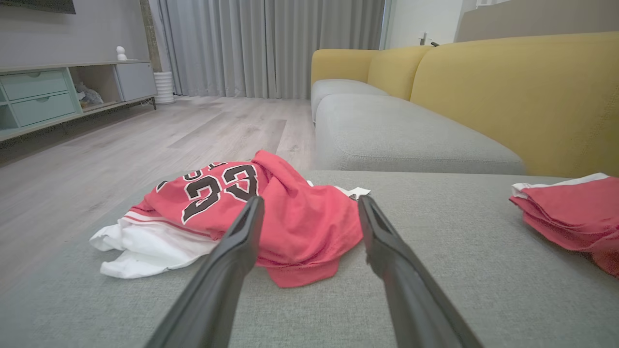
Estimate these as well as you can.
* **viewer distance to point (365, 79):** 9 feet
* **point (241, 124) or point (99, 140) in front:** point (99, 140)
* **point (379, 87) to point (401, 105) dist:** 4 feet
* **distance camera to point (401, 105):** 4 feet
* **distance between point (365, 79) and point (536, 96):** 7 feet
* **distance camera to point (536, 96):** 2 feet
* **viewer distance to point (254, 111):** 9 feet
